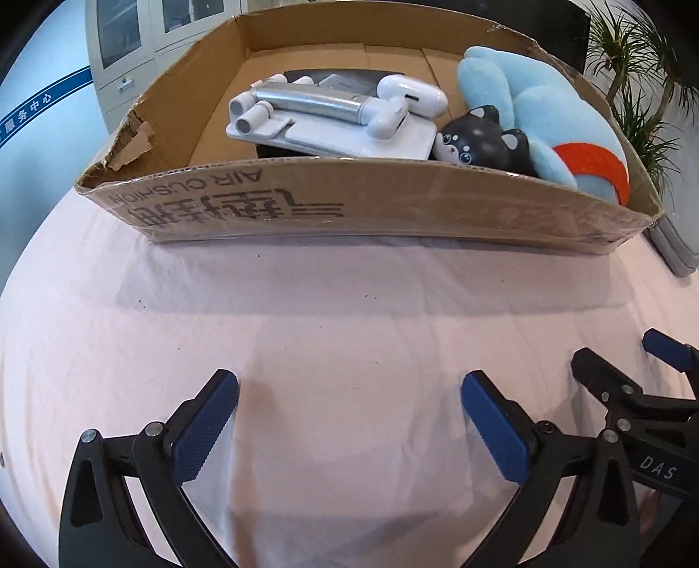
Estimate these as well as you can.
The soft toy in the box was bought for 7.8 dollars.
Does the point at 383,66 appear deeper in the image than the point at 391,277? Answer: Yes
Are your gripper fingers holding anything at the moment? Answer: No, nothing is held between the gripper fingers.
Please tell me the depth of the pale phone stand at 332,126 as seen from the camera. Answer: The pale phone stand at 332,126 sits about 4.6 in away.
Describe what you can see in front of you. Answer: An open cardboard box holding a white folding stand, a black-and-white animal figure and a soft toy sits on a pale cloth-covered table, with gripper fingers in the foreground.
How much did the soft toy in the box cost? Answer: The soft toy cost 7.8 dollars.
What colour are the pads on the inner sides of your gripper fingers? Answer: The pads are dark blue.
How far back from the lens is the cardboard box at 393,205? Answer: It's roughly 5.0 in from the lens.
Can you tell how far the white earbud case at 413,95 is from the camera? Answer: The depth is 4.7 in.
